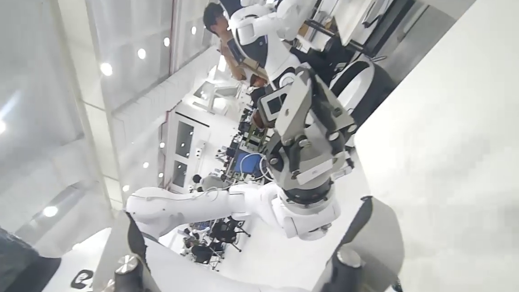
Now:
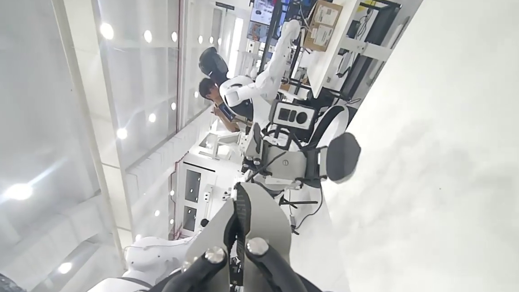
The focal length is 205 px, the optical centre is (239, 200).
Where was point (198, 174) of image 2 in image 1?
[191, 127]
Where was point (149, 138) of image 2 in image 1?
[138, 78]
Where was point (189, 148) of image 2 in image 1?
[182, 96]
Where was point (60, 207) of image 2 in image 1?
[39, 148]
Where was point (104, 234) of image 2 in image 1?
[89, 181]
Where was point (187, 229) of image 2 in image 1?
[176, 184]
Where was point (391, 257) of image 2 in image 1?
[467, 231]
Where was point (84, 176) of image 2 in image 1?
[65, 116]
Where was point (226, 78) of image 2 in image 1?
[240, 5]
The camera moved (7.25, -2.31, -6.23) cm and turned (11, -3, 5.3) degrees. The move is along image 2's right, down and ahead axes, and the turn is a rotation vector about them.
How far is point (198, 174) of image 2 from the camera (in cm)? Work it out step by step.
Match in image 1: (191, 127)
Lens distortion: small
With the camera's turn undone = (191, 127) rotated by (-11, 3, -5.3) degrees = (200, 173)
Shift in x = 200 - 198 = 2 px, too small to triangulate
Estimated depth ≈ 570.8 cm
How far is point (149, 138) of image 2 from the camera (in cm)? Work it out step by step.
Match in image 1: (138, 78)
Lens distortion: small
With the camera's turn undone = (138, 78) rotated by (-11, 3, -5.3) degrees = (151, 136)
Shift in x = 151 - 149 = 2 px, too small to triangulate
Estimated depth ≈ 490.4 cm
